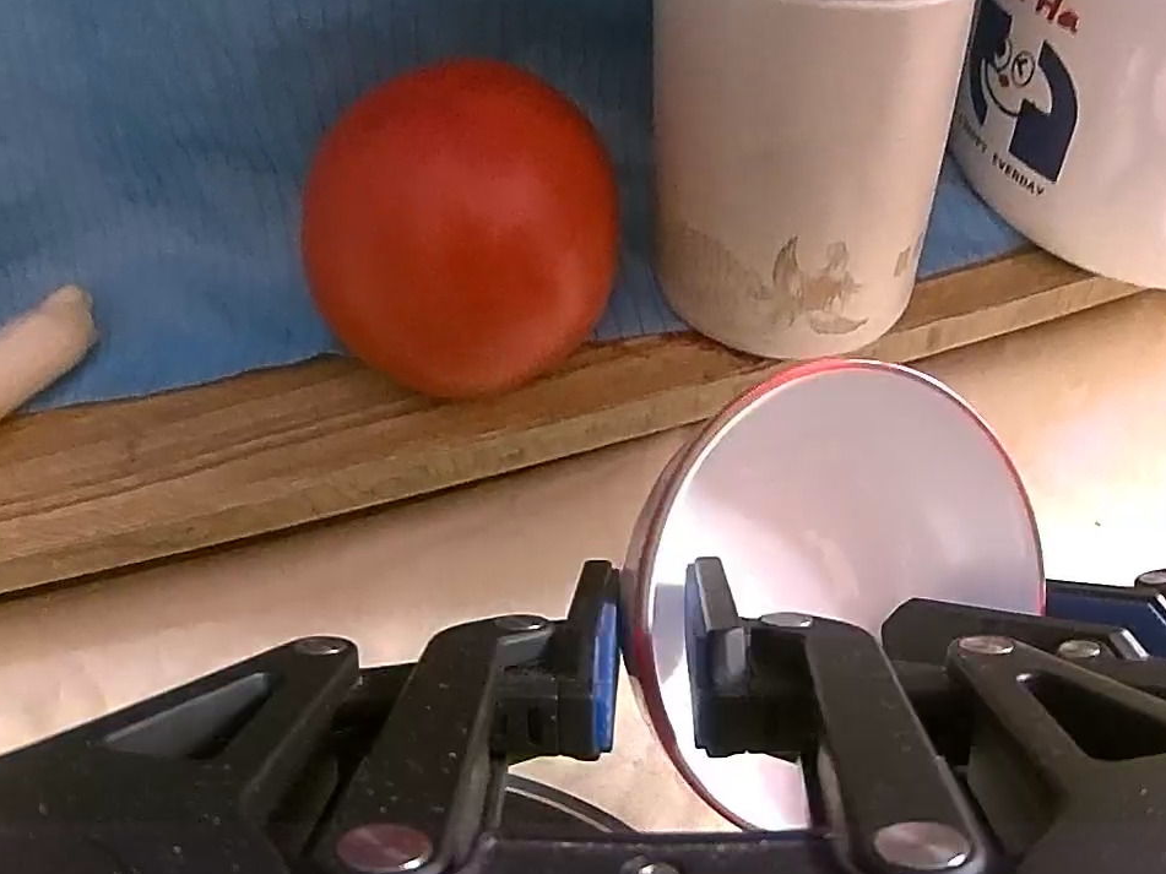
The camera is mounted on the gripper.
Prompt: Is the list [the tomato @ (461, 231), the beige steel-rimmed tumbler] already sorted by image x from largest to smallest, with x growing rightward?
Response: No

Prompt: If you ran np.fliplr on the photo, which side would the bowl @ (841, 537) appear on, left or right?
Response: Left

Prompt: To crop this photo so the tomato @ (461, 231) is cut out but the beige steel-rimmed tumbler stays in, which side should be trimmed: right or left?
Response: Left

